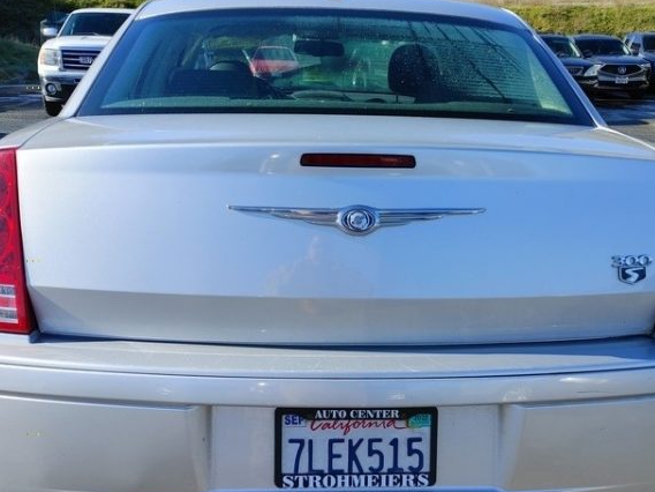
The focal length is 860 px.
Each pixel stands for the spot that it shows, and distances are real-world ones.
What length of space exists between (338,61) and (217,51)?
0.40 m

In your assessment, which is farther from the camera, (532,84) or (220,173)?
(532,84)

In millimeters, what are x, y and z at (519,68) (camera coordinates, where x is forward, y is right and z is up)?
(2912, 653, 601)

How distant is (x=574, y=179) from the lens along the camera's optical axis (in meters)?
1.99

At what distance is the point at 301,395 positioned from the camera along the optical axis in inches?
72.4

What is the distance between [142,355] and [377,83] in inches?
50.7

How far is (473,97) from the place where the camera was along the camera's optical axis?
2713 millimetres

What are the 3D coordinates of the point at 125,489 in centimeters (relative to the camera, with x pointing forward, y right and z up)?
(191, -45, -54)

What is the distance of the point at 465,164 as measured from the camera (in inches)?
77.5

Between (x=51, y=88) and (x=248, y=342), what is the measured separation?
12.0 m

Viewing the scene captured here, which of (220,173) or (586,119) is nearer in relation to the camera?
(220,173)

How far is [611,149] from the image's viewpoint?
7.07 feet

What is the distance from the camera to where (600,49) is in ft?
72.2

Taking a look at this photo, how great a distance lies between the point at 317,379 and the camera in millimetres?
1850

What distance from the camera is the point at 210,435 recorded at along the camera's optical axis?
186 cm

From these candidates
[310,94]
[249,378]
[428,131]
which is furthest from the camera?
[310,94]

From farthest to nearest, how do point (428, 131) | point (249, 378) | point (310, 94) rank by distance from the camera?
point (310, 94) → point (428, 131) → point (249, 378)

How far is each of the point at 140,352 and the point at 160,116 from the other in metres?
0.76

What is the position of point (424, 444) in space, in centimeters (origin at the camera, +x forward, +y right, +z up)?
(188, 22, -44)

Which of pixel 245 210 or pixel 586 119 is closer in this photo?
pixel 245 210

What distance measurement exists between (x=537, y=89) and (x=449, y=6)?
2.27 ft

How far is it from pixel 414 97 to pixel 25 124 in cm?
1140

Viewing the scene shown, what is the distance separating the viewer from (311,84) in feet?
8.90
